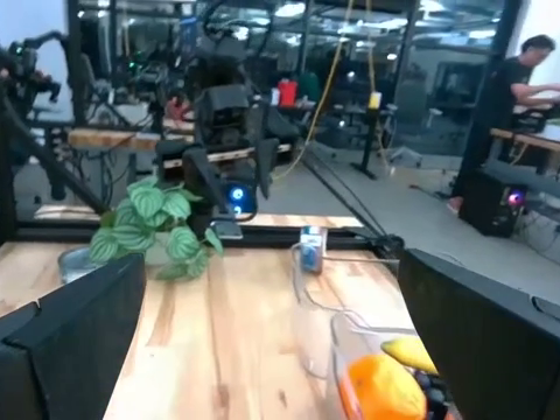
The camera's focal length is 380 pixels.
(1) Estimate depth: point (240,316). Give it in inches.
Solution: 22.4
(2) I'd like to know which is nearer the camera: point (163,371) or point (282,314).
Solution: point (163,371)
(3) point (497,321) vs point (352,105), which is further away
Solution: point (352,105)
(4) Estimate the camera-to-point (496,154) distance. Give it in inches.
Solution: 140.1
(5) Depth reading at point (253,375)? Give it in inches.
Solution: 18.2
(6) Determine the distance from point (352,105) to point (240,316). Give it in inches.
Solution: 183.4
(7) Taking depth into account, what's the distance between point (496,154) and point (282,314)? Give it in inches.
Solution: 141.6
